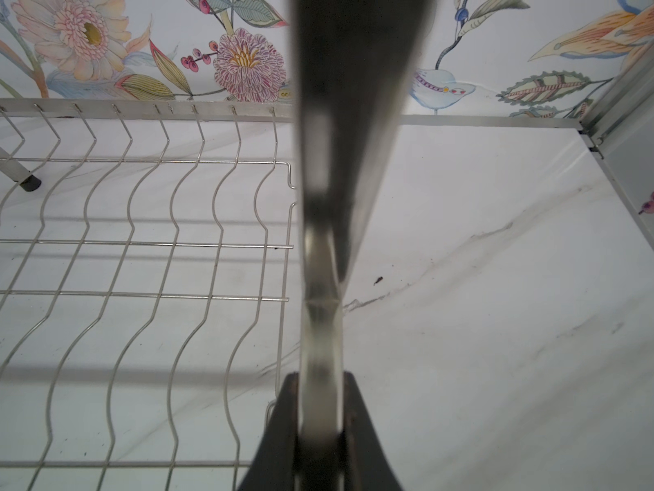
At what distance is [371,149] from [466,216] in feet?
0.788

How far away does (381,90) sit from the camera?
0.067 meters

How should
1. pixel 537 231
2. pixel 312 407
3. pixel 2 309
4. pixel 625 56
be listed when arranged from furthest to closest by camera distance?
pixel 625 56 → pixel 537 231 → pixel 2 309 → pixel 312 407

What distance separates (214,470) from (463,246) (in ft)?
0.850

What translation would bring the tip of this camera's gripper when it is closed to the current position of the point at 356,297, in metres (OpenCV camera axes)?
(0.030, -0.005, 0.143)

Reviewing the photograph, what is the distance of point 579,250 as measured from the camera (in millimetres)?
272

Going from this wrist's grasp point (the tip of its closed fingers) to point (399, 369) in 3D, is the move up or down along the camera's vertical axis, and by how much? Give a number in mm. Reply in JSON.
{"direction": "down", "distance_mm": 42}

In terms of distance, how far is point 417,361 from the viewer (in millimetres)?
220

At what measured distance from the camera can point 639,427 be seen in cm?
20.9

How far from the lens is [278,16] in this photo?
0.966 ft

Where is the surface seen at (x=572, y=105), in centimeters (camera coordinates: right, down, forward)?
(33.1, -17.8, 38.0)

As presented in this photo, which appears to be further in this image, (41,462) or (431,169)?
(431,169)

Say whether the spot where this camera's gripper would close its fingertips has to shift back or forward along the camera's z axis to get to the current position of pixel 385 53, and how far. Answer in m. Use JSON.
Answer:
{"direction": "back", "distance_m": 0.035}

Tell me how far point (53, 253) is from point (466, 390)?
1.191 feet

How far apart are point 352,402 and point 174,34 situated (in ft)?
1.307

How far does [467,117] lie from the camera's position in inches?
14.95

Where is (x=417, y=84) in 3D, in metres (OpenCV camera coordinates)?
(0.118, -0.200, 0.360)

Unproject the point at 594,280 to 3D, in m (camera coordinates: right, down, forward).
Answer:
(0.238, 0.029, 0.258)

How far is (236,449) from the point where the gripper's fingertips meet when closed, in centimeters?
13.6

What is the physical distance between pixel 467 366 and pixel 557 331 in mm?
84

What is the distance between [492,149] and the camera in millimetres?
329

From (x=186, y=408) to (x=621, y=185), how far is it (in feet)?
1.791

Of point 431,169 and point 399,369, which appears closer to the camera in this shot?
point 399,369

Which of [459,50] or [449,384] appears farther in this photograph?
[459,50]

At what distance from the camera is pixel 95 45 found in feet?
1.007

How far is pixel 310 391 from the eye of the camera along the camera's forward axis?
0.071m

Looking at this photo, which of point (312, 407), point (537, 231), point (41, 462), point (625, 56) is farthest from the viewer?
point (625, 56)
